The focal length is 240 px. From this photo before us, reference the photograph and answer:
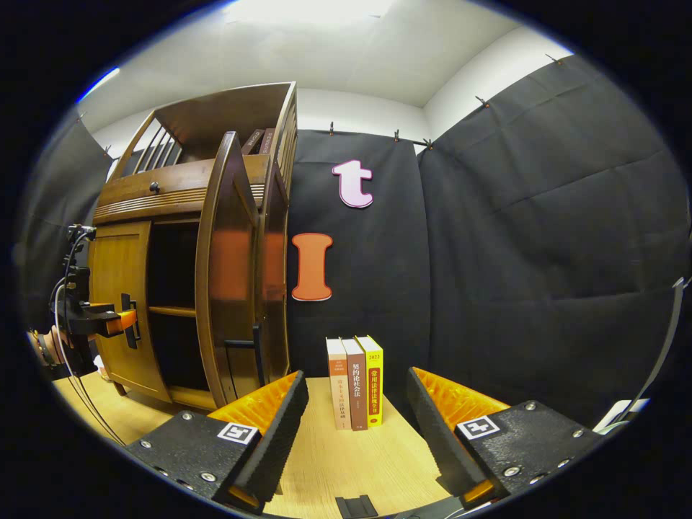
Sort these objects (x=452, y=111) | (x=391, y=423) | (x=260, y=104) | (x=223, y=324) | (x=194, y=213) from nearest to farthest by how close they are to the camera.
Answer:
(x=223, y=324)
(x=194, y=213)
(x=391, y=423)
(x=260, y=104)
(x=452, y=111)

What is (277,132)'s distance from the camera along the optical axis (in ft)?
1.61

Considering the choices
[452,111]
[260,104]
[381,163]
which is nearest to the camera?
[260,104]

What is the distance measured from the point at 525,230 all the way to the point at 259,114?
1.09 metres

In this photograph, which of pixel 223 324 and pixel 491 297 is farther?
pixel 491 297

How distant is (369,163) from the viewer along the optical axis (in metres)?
1.13

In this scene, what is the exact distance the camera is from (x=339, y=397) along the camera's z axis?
46.1 cm

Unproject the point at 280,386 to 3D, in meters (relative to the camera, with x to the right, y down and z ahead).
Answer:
(-0.042, 0.090, 0.119)

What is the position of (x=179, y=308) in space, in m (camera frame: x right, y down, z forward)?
(-0.376, 0.123, 0.408)

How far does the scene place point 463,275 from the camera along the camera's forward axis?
2.804 ft

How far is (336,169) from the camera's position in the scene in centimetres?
108.9

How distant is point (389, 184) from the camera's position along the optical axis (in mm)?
1111

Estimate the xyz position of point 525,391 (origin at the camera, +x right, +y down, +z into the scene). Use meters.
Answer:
(0.567, 0.470, 0.439)

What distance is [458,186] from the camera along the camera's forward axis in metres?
0.92

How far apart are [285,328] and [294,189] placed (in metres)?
0.71

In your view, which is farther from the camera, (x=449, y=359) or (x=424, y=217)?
(x=424, y=217)

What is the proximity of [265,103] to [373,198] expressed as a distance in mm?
711

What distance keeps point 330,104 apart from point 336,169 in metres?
1.39

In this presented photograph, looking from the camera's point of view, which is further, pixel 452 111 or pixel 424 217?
pixel 452 111

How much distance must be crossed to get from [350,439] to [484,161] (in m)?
1.18

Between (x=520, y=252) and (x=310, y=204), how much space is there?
0.90 metres

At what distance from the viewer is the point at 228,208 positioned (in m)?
0.20

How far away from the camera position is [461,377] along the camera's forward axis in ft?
2.41
